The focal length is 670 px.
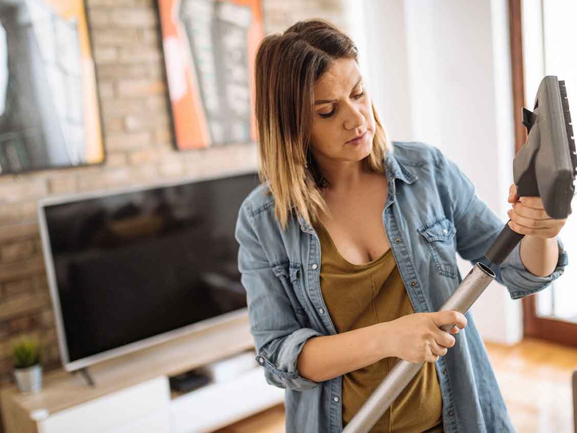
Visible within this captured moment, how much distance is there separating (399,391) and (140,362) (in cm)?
204

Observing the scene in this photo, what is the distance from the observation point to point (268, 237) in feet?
3.80

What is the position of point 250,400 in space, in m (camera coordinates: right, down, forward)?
(-0.16, 0.80, 2.93)

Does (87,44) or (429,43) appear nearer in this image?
(87,44)

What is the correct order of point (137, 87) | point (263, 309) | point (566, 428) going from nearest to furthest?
1. point (263, 309)
2. point (566, 428)
3. point (137, 87)

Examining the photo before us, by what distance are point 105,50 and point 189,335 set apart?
51.8 inches

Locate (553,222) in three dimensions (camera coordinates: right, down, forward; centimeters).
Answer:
(34, 1, 86)

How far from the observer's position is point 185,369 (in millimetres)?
2768

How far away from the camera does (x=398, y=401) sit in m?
1.09

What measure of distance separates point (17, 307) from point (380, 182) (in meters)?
2.03

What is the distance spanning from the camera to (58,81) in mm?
2787

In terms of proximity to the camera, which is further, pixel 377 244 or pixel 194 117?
pixel 194 117

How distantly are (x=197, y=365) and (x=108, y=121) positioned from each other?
111 cm

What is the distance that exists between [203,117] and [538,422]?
1.98 meters

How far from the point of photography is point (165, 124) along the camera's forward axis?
10.3ft

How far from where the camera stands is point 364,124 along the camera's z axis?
1083 mm

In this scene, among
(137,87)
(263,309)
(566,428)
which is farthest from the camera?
(137,87)

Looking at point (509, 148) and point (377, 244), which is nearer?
point (377, 244)

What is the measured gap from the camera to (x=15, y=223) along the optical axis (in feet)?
8.93

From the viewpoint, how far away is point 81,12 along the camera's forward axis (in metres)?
2.83

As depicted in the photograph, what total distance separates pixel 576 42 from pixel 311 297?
2.51 metres

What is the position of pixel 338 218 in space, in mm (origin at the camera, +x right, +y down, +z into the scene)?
(87, 3, 1165)

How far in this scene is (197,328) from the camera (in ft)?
9.71
